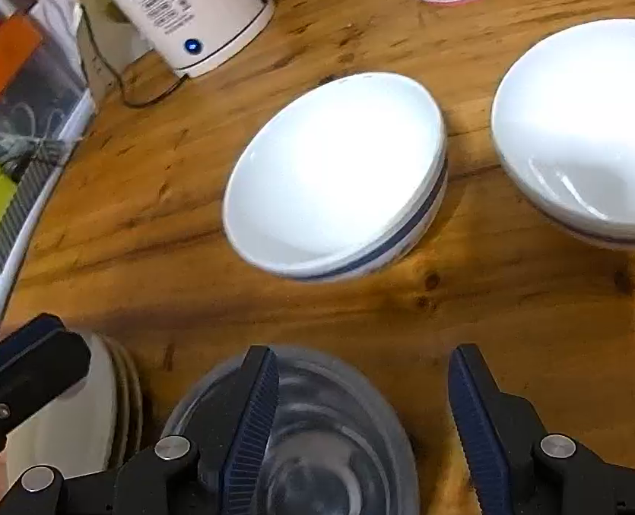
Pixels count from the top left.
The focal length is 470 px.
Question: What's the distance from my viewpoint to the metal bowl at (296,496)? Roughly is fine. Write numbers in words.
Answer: Twenty centimetres

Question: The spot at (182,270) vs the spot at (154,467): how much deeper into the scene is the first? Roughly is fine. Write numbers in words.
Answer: Twenty-five centimetres

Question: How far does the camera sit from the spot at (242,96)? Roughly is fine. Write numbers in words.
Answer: Forty-one centimetres

